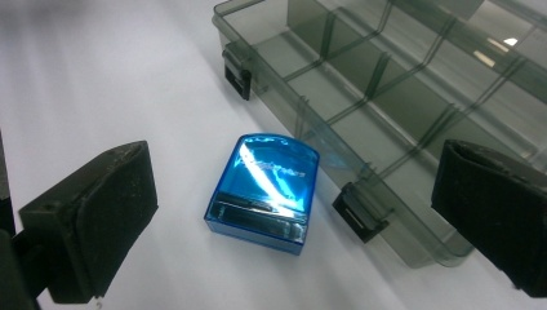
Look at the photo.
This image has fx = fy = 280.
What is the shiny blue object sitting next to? A see-through compartment case
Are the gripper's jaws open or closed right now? The gripper is open, with its two dark jaws far apart.
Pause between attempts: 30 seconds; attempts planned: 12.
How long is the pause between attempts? The pause between attempts is 30 seconds.
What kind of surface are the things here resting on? They are resting on a plain white surface.
camera to the spot at (40, 63) longer than camera to the spot at (422, 160)? Answer yes or no. yes
